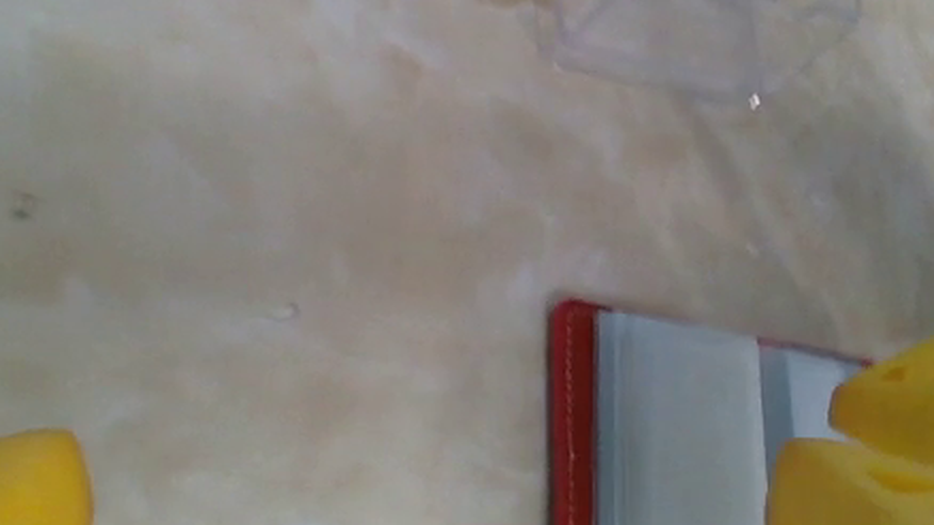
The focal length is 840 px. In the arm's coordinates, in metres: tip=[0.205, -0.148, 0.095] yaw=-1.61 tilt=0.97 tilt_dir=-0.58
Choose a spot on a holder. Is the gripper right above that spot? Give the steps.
Holder: at (670, 504)
Spot straight below the gripper: (156, 468)
Error right in the image: about 0.134 m
Error up in the image: about -0.009 m
Image right, in the arm's axes = (cos(yaw), sin(yaw)) = (cos(-1.61), sin(-1.61)) = (-0.039, -0.999)
Image up, in the arm's axes = (-sin(yaw), cos(yaw)) = (0.999, -0.039)
Move = error right * image right + error up * image up = 0.134 * (-0.039, -0.999) + (-0.009) * (0.999, -0.039) = (-0.014, -0.134) m
Target = tip + move = (0.205, -0.148) + (-0.014, -0.134) = (0.191, -0.282) m
Length of the move = sqrt((-0.014)^2 + (-0.134)^2) = 0.135 m
Lined up (within 0.02 m)? 0.135 >= 0.02, so no
